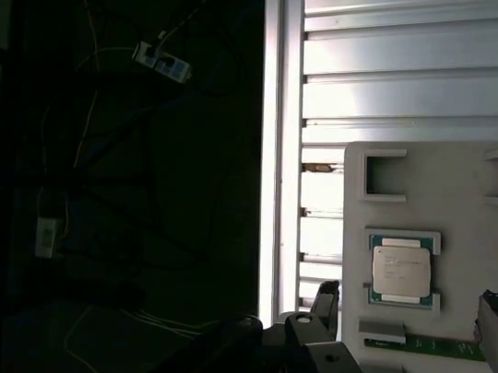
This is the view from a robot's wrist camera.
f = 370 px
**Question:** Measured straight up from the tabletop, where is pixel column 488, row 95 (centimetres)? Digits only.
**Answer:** 0.0

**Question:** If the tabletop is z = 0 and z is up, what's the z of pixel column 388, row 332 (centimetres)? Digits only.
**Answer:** 2.5

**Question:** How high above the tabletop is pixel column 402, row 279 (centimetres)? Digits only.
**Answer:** 1.7

